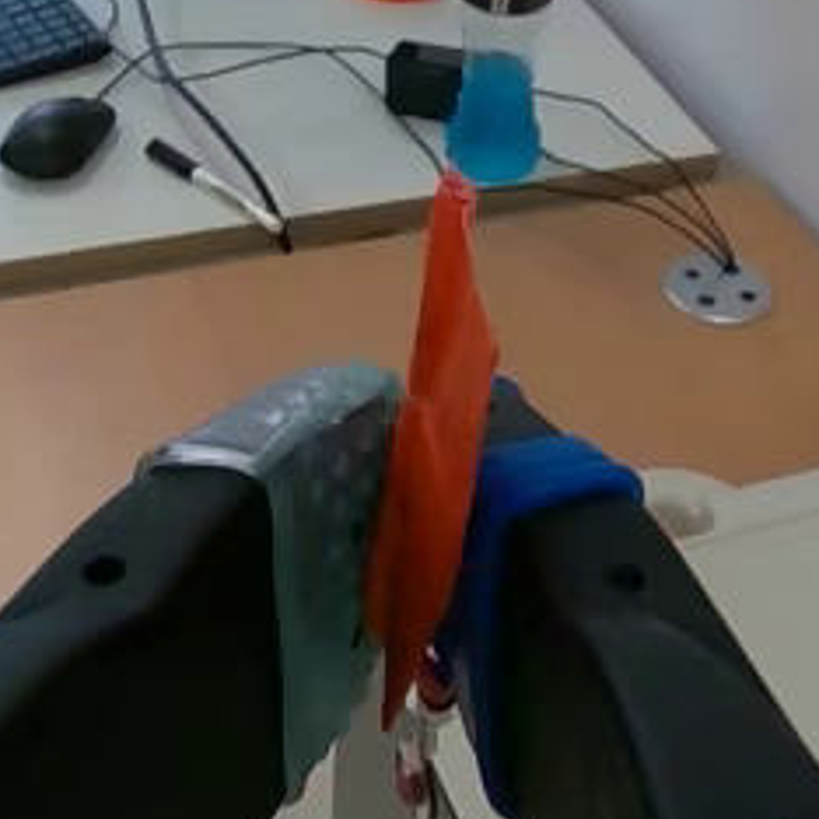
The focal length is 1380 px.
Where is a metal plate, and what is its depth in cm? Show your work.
Pixel: (708, 292)
Edges: (665, 279), (770, 306)
Size in pixels = sqrt((770 - 665)^2 + (306 - 279)^2) = 108 px
Physical size: about 7.5 cm
Depth = focal length * physical size / size in pixels = 1380 * 7.5 / 108 = 95.8 cm
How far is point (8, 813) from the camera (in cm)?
7.3
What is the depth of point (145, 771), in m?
0.09
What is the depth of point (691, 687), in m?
0.08
